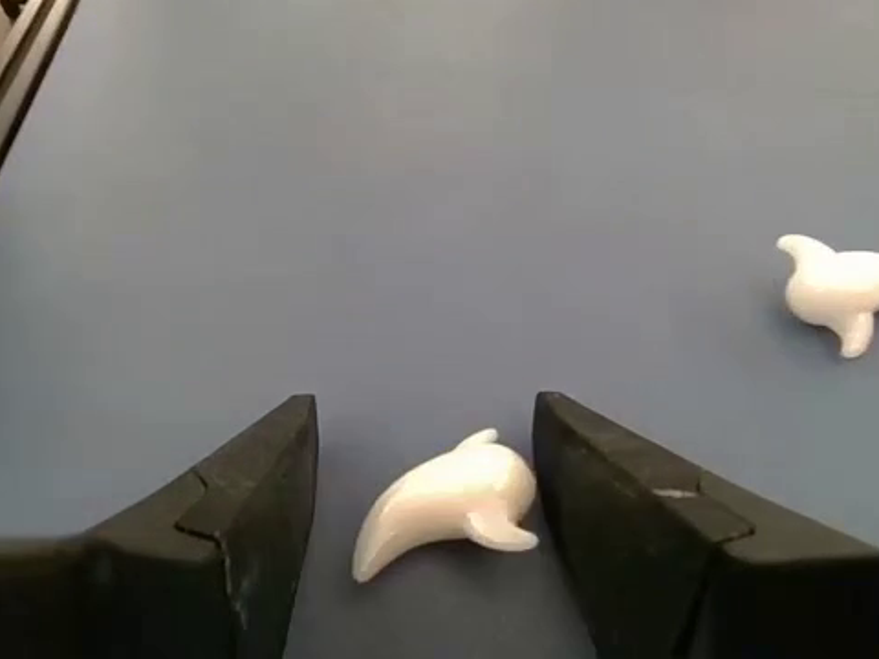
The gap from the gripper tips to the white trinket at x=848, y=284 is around 0.089 m.
